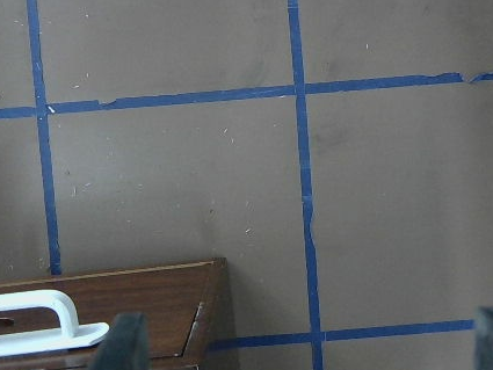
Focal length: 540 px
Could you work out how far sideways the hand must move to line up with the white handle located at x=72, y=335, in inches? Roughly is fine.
My estimate is 6 inches left.

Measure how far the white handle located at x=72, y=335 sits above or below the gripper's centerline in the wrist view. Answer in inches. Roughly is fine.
A correction of 4 inches down.

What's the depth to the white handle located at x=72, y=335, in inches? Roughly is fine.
It's roughly 15 inches from the lens.

